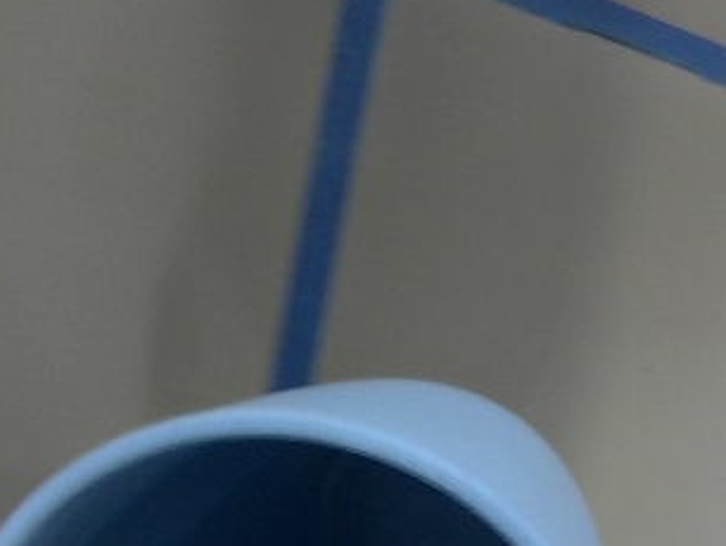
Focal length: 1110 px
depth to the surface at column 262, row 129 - 246 millimeters.
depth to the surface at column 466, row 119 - 262 millimeters.
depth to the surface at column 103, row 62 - 233 millimeters.
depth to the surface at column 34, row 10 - 227 millimeters.
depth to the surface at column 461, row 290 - 268 millimeters.
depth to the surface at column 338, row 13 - 248 millimeters.
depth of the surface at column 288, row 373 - 255 millimeters.
